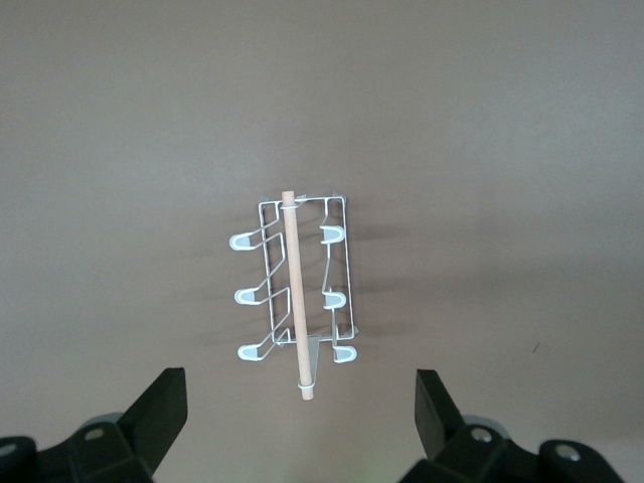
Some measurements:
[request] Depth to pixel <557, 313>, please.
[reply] Around 62.2 centimetres.
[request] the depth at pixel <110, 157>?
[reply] That's 61.1 centimetres.
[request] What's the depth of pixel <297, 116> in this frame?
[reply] Somewhere near 59.2 centimetres.
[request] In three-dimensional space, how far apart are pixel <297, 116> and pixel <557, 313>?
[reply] roughly 51.8 centimetres
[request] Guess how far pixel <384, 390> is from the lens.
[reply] Depth: 65.2 centimetres.
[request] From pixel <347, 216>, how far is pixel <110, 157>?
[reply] 38.6 centimetres or so.
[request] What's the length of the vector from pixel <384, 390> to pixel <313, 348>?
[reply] Straight line: 14.6 centimetres.
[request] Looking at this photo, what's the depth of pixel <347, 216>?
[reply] Its depth is about 61.1 centimetres.
